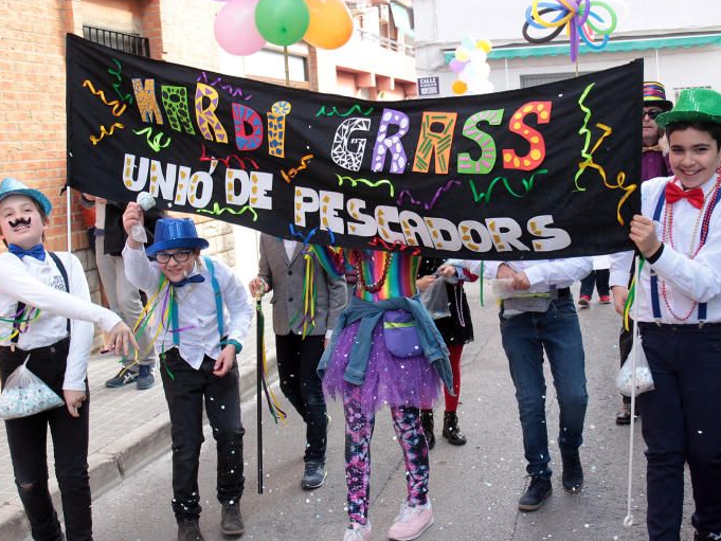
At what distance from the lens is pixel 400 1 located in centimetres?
2979

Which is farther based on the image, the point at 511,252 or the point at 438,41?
the point at 438,41

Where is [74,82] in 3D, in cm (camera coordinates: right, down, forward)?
(-136, -90, 449)

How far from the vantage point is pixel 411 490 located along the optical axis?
4512 mm

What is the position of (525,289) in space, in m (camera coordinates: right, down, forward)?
(0.80, 0.09, 4.49)

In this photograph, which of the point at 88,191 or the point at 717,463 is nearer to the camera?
the point at 717,463

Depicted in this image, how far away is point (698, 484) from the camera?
382 centimetres

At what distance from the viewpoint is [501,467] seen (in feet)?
17.7

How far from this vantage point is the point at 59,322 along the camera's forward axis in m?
4.12

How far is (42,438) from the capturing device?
4.19m

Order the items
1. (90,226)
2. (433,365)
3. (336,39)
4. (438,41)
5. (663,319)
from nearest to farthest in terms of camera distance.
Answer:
(663,319)
(433,365)
(336,39)
(90,226)
(438,41)

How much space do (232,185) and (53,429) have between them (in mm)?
1341

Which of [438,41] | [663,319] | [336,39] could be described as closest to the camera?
[663,319]

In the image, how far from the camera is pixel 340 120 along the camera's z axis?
4.10 meters

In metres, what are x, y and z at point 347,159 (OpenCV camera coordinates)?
(-0.05, -0.48, 4.07)

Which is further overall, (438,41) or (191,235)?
(438,41)

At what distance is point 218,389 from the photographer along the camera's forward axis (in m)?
4.60

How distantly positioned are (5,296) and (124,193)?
79 cm

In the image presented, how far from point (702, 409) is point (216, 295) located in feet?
7.57

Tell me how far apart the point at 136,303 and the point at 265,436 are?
2.02 m

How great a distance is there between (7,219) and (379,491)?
2.46m

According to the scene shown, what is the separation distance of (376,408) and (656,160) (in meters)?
3.43

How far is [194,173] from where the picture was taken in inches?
172
